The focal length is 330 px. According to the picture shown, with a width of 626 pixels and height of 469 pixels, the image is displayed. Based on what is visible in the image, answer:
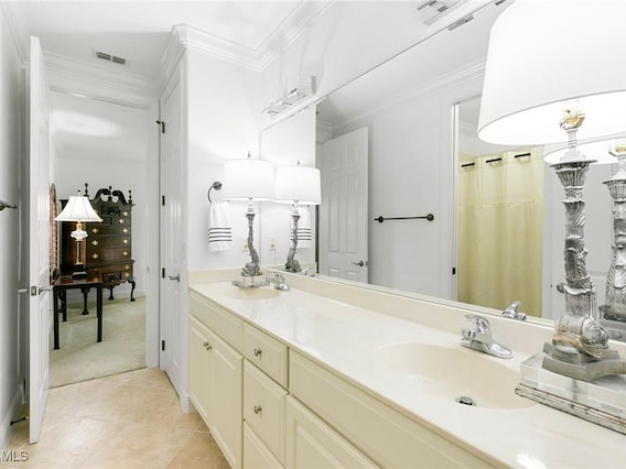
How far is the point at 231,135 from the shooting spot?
7.77 ft

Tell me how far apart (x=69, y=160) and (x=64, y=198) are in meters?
0.64

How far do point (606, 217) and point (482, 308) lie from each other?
446 mm

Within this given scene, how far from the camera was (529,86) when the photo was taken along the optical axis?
0.62 metres

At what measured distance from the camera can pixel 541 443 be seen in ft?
1.90

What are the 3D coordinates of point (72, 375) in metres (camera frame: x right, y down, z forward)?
(-1.99, 1.17, 2.65)

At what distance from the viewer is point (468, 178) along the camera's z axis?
1199 mm

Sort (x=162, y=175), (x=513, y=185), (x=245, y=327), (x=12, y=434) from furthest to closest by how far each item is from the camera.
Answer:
(x=162, y=175), (x=12, y=434), (x=245, y=327), (x=513, y=185)

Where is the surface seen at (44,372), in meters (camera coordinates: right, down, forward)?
(-1.75, 0.90, 2.09)

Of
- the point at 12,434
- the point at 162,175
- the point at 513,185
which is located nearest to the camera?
the point at 513,185

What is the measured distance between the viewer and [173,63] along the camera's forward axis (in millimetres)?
2400

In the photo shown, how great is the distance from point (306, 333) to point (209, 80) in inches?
75.5

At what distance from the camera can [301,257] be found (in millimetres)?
2128

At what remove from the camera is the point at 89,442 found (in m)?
1.86

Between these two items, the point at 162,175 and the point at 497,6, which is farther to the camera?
the point at 162,175

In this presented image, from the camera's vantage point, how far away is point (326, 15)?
184 cm

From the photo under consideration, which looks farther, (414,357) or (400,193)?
(400,193)

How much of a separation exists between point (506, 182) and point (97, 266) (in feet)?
18.6

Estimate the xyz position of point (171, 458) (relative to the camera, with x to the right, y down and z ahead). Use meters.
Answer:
(-0.76, 1.20, 1.74)

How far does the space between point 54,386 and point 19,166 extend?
1.66 meters

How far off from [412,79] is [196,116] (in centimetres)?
147

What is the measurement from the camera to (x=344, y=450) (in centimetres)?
85

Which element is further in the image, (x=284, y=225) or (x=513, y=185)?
(x=284, y=225)
